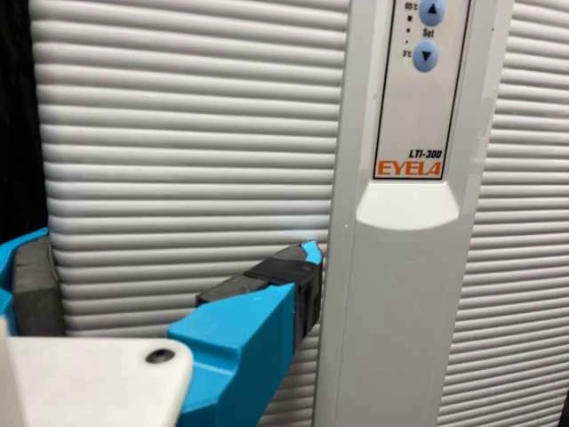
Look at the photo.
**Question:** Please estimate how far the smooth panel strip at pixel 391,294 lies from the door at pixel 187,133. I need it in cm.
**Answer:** 13

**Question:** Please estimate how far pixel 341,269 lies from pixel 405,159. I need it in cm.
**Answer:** 6

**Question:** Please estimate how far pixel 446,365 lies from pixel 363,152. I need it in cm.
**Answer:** 14

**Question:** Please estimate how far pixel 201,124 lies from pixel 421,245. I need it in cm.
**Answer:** 13

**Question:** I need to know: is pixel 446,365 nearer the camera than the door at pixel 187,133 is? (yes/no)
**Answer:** no

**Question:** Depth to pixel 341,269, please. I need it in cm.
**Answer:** 20

